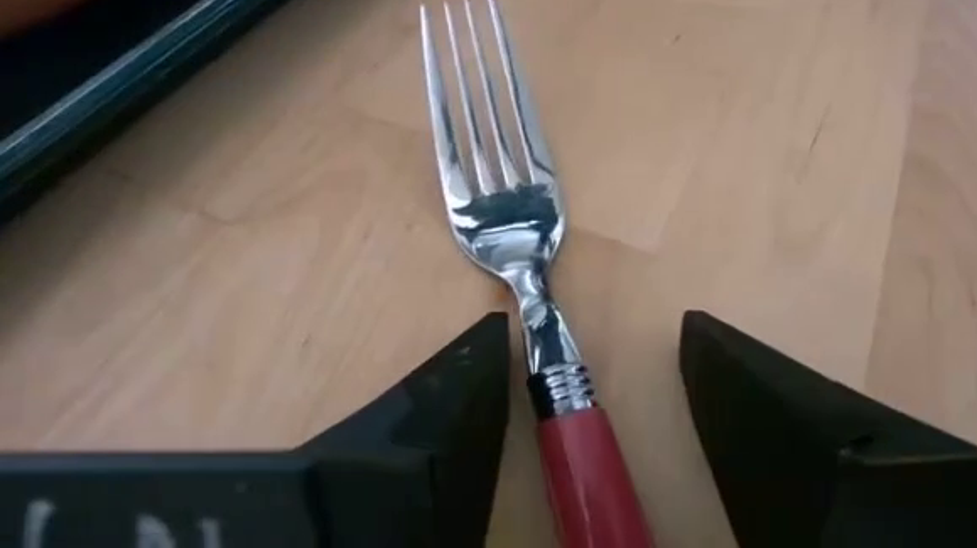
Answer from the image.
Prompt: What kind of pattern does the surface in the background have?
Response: wood grain

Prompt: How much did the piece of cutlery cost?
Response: I can't tell its price from a photo.

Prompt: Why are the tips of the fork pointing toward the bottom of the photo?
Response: They aren't; the fork's tips point toward the top of the photo.

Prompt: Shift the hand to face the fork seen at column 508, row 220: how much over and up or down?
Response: left: 18 mm, then up: 21 mm

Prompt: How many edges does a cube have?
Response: twelve

